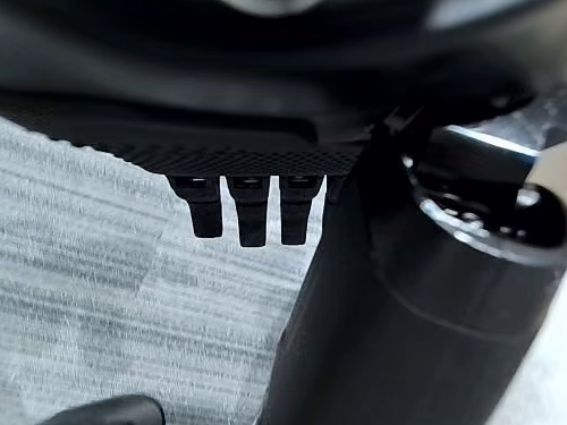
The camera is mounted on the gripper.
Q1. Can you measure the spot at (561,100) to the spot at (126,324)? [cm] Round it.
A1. About 56 cm

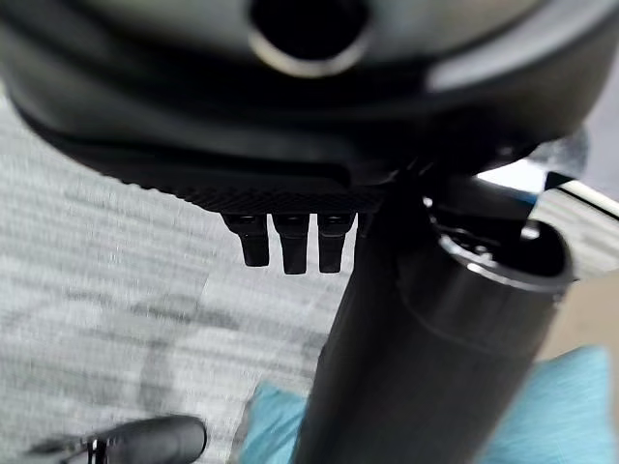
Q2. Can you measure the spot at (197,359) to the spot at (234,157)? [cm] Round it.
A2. About 54 cm

